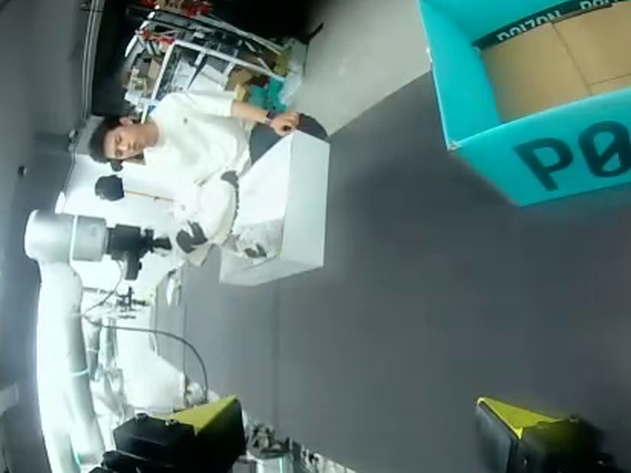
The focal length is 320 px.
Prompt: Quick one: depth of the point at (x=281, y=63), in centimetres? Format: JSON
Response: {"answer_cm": 322}

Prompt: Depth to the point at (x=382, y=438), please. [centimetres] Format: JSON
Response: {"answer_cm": 43}

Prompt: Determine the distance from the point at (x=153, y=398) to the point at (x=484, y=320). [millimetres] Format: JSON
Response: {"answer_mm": 4859}

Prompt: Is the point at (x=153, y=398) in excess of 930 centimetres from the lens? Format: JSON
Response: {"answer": false}

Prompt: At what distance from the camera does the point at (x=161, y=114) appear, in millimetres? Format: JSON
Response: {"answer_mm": 1290}

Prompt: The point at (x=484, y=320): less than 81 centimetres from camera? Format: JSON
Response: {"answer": true}

